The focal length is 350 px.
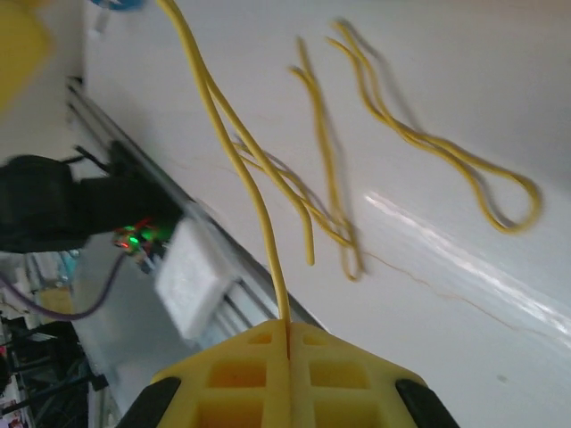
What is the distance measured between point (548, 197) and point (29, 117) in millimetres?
685

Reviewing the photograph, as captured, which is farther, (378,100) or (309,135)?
(309,135)

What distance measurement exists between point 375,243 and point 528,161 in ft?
0.271

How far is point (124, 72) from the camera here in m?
0.406

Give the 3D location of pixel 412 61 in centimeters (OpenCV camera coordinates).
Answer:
(6.1, -7.2, 16.5)

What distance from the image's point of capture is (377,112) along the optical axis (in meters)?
0.181

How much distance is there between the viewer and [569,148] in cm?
12.8

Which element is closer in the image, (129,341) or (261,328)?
(261,328)

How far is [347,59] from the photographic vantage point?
0.190 meters

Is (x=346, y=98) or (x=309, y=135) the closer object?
(x=346, y=98)

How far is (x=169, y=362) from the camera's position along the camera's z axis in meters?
0.435

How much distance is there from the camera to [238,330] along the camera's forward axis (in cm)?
31.3

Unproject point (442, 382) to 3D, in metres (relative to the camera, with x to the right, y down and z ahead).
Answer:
(0.081, 0.086, 0.178)

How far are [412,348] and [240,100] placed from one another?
0.200 metres

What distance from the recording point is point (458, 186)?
0.519ft

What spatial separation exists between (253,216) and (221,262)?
0.178 feet

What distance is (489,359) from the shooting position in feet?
0.524
